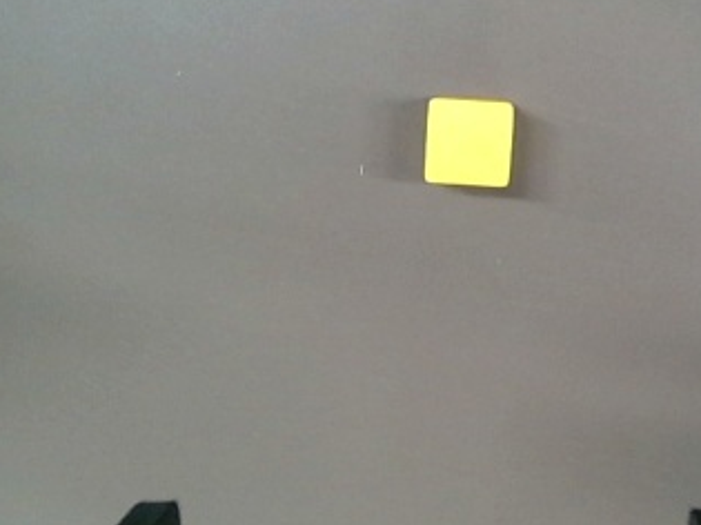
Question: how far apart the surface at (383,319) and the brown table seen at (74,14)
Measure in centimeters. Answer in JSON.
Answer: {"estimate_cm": 27.5}

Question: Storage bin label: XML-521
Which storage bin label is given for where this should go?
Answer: The storage bin label is XML-521.

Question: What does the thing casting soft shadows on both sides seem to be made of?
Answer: It looks like a smooth, hard material such as painted wood or plastic.

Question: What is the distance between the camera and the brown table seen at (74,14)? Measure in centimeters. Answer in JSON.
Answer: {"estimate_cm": 56.9}

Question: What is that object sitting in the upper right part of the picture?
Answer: It is a yellow block with slightly rounded corners.

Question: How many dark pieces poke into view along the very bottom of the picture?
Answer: Two dark pieces

